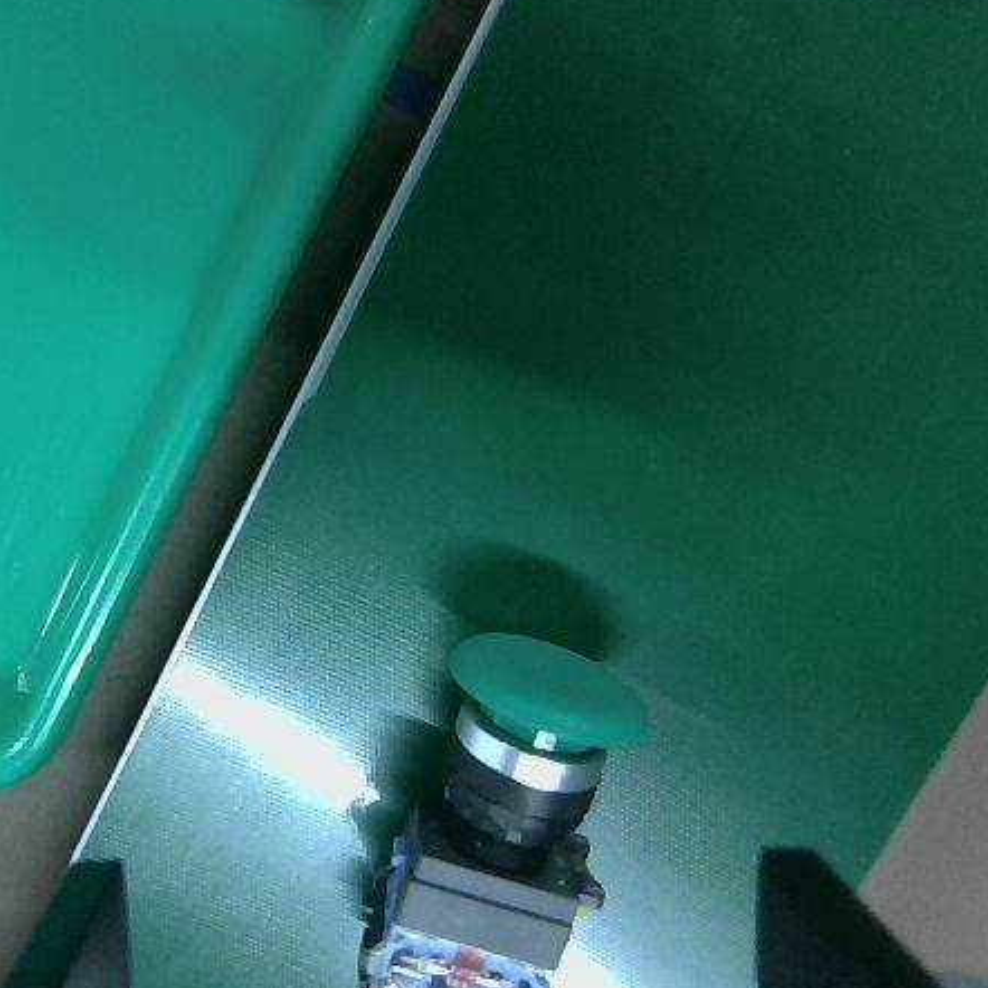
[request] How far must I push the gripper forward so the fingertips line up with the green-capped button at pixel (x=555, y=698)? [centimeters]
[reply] 3.4cm.
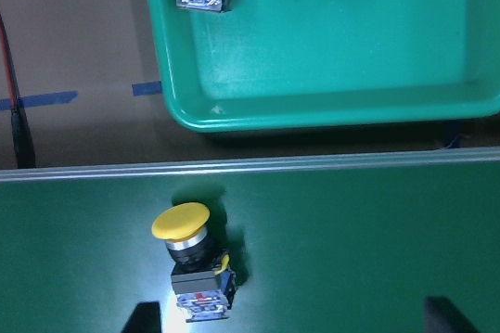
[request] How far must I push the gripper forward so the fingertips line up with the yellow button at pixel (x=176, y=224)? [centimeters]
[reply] 9.9cm.
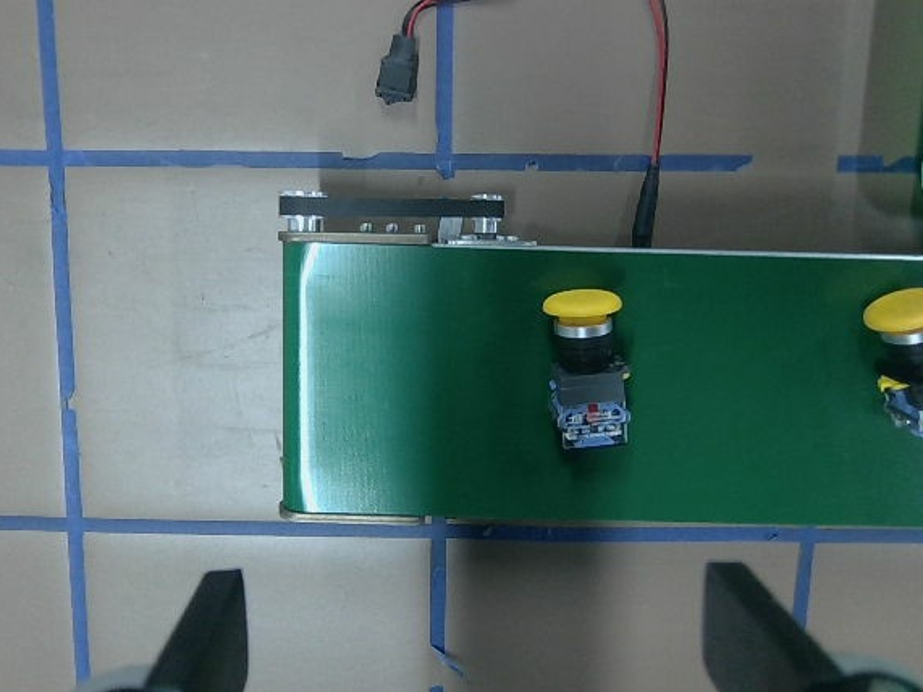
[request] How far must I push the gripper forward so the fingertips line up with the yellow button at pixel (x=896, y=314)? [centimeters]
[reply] 23.0cm.
